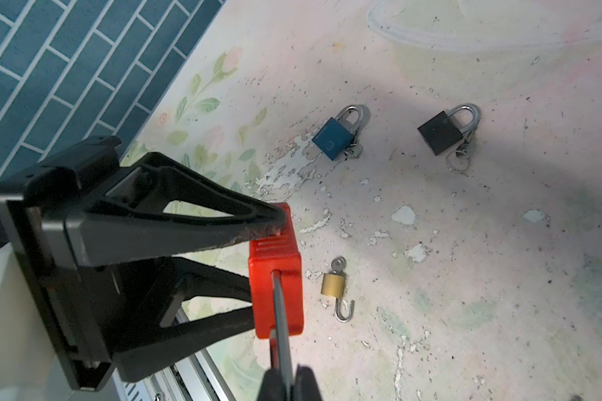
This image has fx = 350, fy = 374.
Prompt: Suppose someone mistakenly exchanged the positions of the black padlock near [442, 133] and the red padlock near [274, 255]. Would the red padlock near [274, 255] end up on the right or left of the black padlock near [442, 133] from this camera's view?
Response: right

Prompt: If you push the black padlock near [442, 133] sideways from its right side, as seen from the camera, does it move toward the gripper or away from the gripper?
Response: toward the gripper

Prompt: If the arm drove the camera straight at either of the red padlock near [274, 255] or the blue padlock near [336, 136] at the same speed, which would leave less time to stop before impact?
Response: the red padlock

